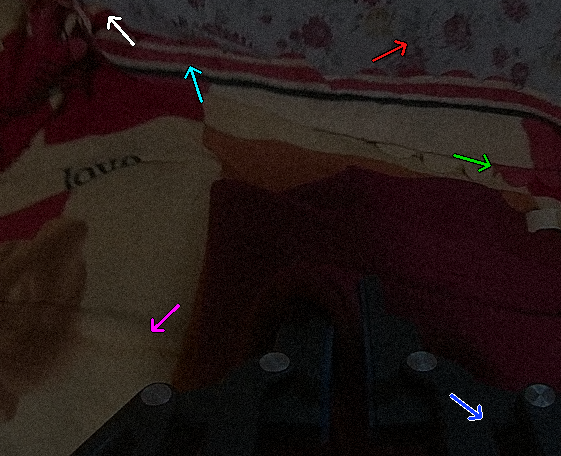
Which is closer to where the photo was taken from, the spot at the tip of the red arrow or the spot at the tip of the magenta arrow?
spot at the tip of the magenta arrow
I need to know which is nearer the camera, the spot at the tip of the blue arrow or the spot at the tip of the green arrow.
spot at the tip of the blue arrow
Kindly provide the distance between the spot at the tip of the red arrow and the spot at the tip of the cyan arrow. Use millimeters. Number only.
165
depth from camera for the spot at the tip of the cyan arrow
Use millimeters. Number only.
262
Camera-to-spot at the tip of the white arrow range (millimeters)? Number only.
251
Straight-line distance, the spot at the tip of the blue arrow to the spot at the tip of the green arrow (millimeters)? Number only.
258
